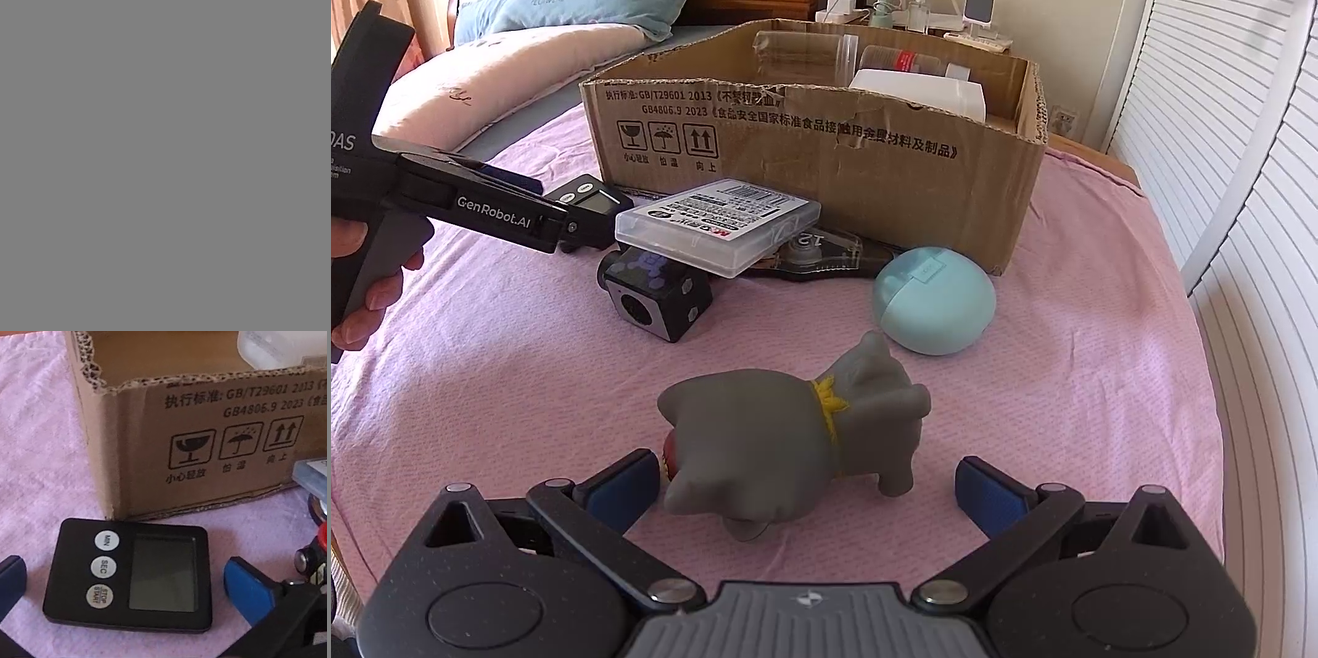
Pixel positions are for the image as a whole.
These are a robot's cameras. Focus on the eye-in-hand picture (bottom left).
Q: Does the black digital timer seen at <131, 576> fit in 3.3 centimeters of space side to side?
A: no
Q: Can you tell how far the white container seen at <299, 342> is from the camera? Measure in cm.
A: The camera is 21.7 centimeters from the white container seen at <299, 342>.
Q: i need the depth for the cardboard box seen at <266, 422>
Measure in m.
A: Estimated at 0.150 meters.
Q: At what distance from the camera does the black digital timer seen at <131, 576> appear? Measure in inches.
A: Around 5.8 inches.
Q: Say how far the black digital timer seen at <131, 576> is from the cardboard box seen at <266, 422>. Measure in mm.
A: It's about 89 millimeters.
